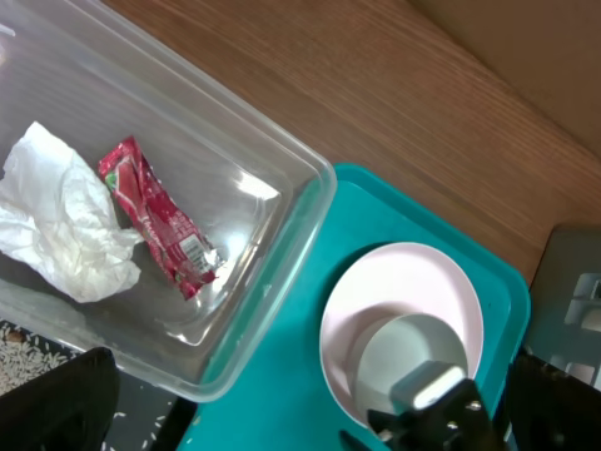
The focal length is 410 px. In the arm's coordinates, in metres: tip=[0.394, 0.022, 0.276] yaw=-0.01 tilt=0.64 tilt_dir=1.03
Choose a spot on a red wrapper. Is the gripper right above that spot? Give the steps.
Red wrapper: at (183, 252)
Going straight down, the gripper lands at: (198, 289)
Error right in the picture: about -0.016 m
Error up in the picture: about 0.031 m
Picture right, in the arm's axes = (cos(yaw), sin(yaw)) = (cos(-0.01), sin(-0.01)) = (1.000, -0.010)
Picture up, in the arm's axes = (-sin(yaw), cos(yaw)) = (0.010, 1.000)
Move = error right * picture right + error up * picture up = -0.016 * (1.000, -0.010) + 0.031 * (0.010, 1.000) = (-0.016, 0.031) m
Goal = tip + move = (0.394, 0.022) + (-0.016, 0.031) = (0.378, 0.053) m
Length of the move = sqrt((-0.016)^2 + 0.031^2) = 0.035 m
Lined up (within 0.02 m)? 0.035 >= 0.02, so no
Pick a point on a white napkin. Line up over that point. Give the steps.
White napkin: at (44, 218)
Going straight down, the gripper lands at: (198, 289)
Error right in the picture: about -0.112 m
Error up in the picture: about 0.053 m
Picture right, in the arm's axes = (cos(yaw), sin(yaw)) = (cos(-0.01), sin(-0.01)) = (1.000, -0.010)
Picture up, in the arm's axes = (-sin(yaw), cos(yaw)) = (0.010, 1.000)
Move = error right * picture right + error up * picture up = -0.112 * (1.000, -0.010) + 0.053 * (0.010, 1.000) = (-0.111, 0.054) m
Goal = tip + move = (0.394, 0.022) + (-0.111, 0.054) = (0.283, 0.076) m
Length of the move = sqrt((-0.111)^2 + 0.054^2) = 0.123 m
Already lined up (within 0.02 m)? 0.123 >= 0.02, so no
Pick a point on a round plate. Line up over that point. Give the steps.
Round plate: at (403, 281)
Going straight down, the gripper lands at: (198, 289)
Error right in the picture: about 0.203 m
Error up in the picture: about 0.007 m
Picture right, in the arm's axes = (cos(yaw), sin(yaw)) = (cos(-0.01), sin(-0.01)) = (1.000, -0.010)
Picture up, in the arm's axes = (-sin(yaw), cos(yaw)) = (0.010, 1.000)
Move = error right * picture right + error up * picture up = 0.203 * (1.000, -0.010) + 0.007 * (0.010, 1.000) = (0.203, 0.005) m
Goal = tip + move = (0.394, 0.022) + (0.203, 0.005) = (0.597, 0.027) m
Length of the move = sqrt(0.203^2 + 0.005^2) = 0.203 m
Already lined up (within 0.02 m)? 0.203 >= 0.02, so no
